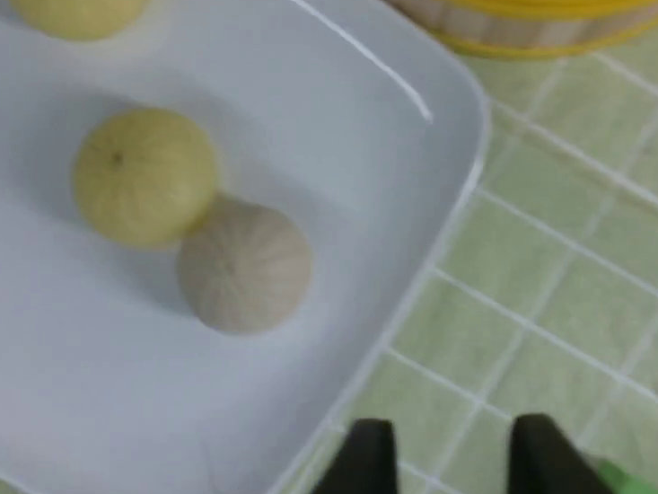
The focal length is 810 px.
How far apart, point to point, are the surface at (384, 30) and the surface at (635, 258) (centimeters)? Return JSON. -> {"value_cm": 14.4}
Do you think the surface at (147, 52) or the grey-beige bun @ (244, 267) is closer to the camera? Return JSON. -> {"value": "grey-beige bun @ (244, 267)"}
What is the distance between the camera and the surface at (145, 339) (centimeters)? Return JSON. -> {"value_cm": 35.6}
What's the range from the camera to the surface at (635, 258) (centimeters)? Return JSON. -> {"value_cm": 34.1}
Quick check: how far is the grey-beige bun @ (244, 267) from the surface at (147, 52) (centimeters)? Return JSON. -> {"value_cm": 11.2}
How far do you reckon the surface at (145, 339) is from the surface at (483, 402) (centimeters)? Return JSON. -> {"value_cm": 14.7}
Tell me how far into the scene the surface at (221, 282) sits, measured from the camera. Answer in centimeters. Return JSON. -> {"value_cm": 31.5}
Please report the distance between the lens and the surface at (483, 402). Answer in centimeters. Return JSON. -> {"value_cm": 34.6}
